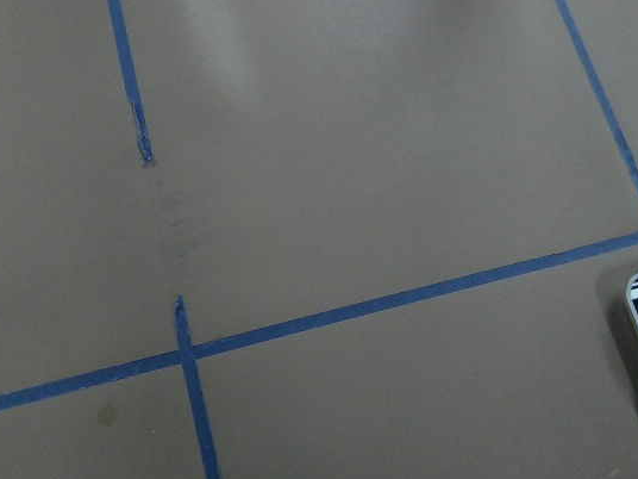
How far back from the lens is point (158, 416)?
Answer: Roughly 15.1 inches from the viewpoint.
At what distance from the camera does point (612, 39) appear?
Answer: Close to 19.9 inches.
point (108, 205) further than 7 inches from cam
Write 1 for yes and 0 for no.
Answer: 1
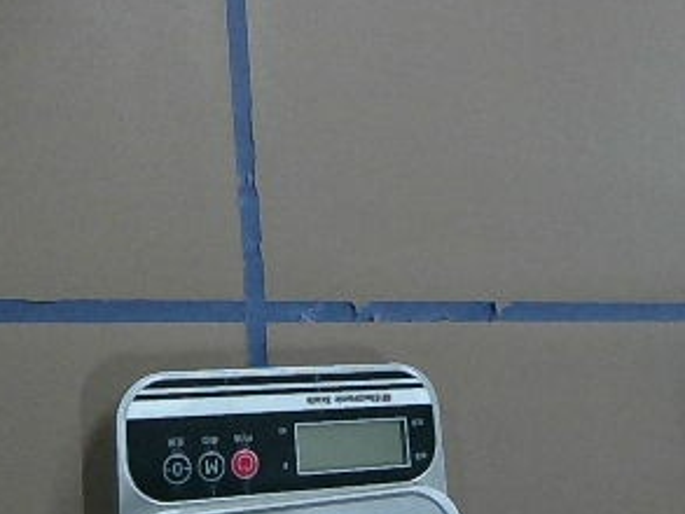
How far back from the lens is point (211, 508)?
Answer: Roughly 17.1 inches from the viewpoint.
At what distance from the camera does point (527, 199) appear?
Answer: Close to 22.1 inches.
point (480, 410) further than 10 inches from cam
Write 1 for yes and 0 for no.
Answer: 1
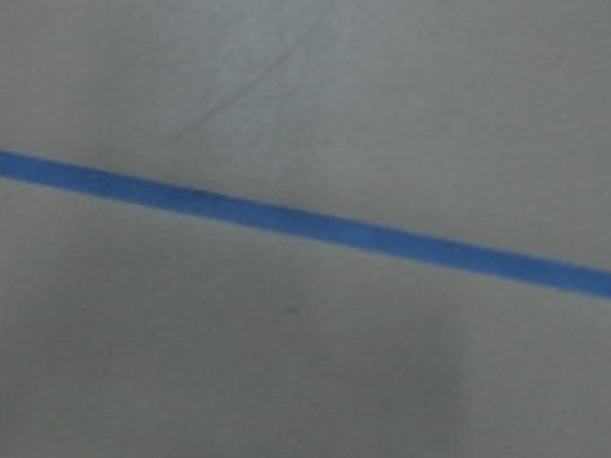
How far back from the lens is point (336, 356)?
Answer: Roughly 12.0 inches from the viewpoint.
At what distance from the camera does point (31, 381) appear?
Answer: Close to 11.1 inches.
point (325, 100) further than 20 inches from cam
Write 1 for yes and 0 for no.
Answer: 0
